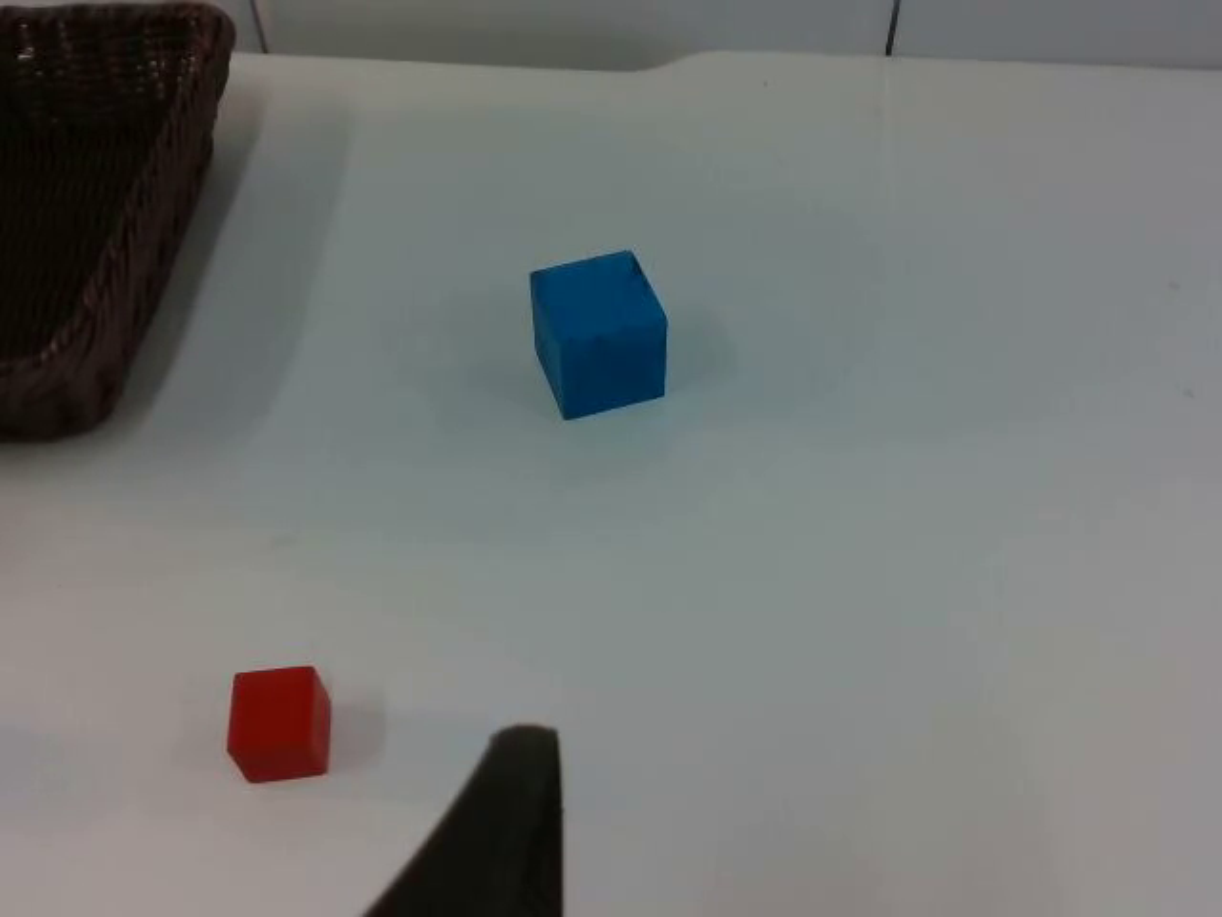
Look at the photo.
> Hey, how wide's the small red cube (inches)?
About 1.4 in.
